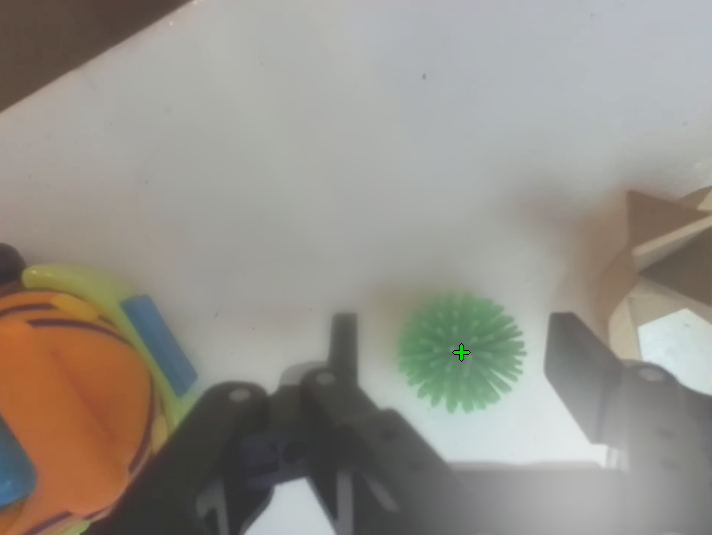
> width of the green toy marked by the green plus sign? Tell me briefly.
Looks like 0.038 metres.
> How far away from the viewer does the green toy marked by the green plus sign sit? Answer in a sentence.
I'd estimate 0.163 metres.
